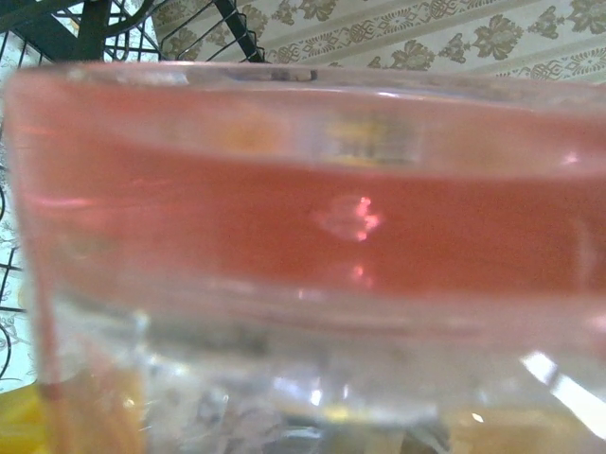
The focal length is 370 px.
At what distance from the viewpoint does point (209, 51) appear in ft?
2.313

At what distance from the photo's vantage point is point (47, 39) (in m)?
0.392

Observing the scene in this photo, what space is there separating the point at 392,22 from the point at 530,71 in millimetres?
238

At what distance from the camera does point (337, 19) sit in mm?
639

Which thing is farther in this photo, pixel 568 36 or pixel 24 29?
pixel 568 36

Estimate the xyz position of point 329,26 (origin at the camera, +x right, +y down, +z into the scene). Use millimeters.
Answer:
(40, -355, 645)

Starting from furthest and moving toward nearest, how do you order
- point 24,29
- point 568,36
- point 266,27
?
point 266,27 > point 568,36 > point 24,29

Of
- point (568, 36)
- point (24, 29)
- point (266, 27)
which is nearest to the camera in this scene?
point (24, 29)

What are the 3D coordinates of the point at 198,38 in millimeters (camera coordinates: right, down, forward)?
(-208, -365, 706)

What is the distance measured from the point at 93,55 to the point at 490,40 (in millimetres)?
617

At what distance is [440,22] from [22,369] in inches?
28.80

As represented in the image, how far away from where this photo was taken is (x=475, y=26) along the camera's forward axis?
0.592 m

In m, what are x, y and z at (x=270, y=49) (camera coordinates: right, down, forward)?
(-0.066, -0.328, 0.676)

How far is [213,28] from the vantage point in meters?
0.692

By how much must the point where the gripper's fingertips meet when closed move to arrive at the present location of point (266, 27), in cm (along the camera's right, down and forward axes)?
(-7.5, -40.0, 57.7)

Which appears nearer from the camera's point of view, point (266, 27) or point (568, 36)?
point (568, 36)

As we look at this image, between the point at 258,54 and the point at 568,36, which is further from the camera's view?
the point at 568,36

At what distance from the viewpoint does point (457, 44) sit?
603mm

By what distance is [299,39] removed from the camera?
0.661 metres

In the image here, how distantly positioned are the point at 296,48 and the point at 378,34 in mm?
145

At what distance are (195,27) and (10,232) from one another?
0.524 metres

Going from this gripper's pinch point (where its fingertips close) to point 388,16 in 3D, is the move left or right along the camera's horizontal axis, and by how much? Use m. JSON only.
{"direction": "right", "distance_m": 0.138}

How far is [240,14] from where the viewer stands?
1.234 ft

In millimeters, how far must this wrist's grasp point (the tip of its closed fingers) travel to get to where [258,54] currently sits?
400

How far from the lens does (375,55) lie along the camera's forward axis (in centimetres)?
63.6

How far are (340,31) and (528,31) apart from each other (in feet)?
0.988
